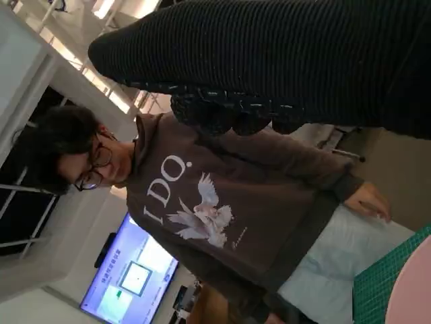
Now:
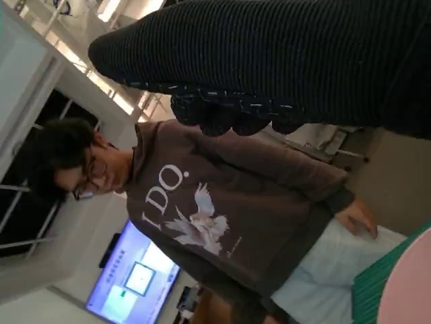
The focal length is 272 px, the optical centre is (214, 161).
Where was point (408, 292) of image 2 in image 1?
[416, 294]
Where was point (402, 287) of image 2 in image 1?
[410, 289]
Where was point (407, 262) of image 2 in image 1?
[415, 263]
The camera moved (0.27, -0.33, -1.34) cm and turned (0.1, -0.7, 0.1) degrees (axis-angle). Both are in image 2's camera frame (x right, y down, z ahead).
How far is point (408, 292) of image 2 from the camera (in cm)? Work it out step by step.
In image 1: (416, 294)
Lens distortion: small
Corrected for the turn = (416, 294) rotated by (-0.1, 0.7, -0.1) degrees = (422, 295)
Shift in x = 422 - 408 = 14 px
Pixels from centre = 422 - 214 = 208 px
Depth = (focal length * move right - pixels from centre * move ahead) / shift = (272 * 0.27 - 208 * (-1.34)) / 14 = (73.44 - (-278.72)) / 14 = 352.16 / 14 = 25.2 cm
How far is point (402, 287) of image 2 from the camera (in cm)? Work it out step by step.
In image 1: (410, 289)
Lens distortion: small
Corrected for the turn = (410, 289) rotated by (-0.1, 0.7, -0.1) degrees = (415, 290)
Shift in x = 415 - 402 = 13 px
Pixels from centre = 415 - 214 = 201 px
Depth = (focal length * move right - pixels from centre * move ahead) / shift = (272 * 0.27 - 201 * (-1.34)) / 13 = (73.44 - (-269.34)) / 13 = 342.78 / 13 = 26.4 cm
